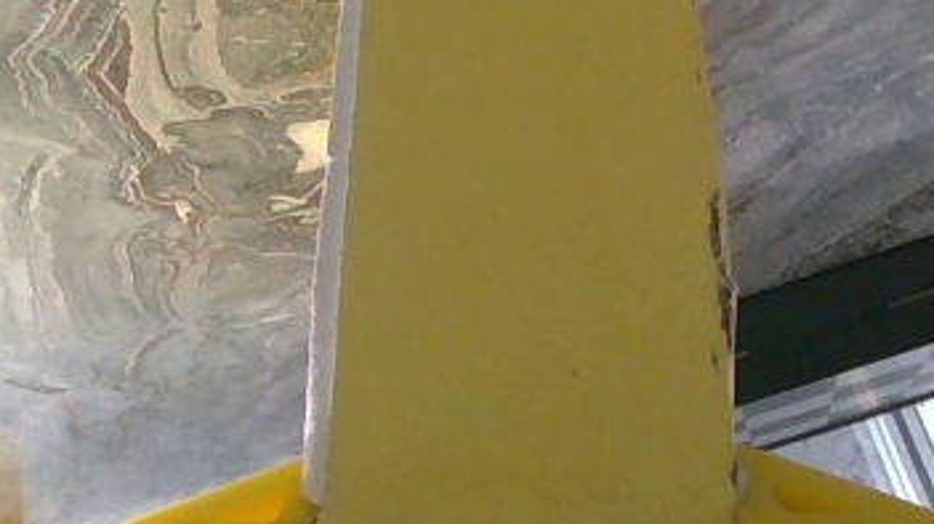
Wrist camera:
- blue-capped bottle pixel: Blue-capped bottle not found
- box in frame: True
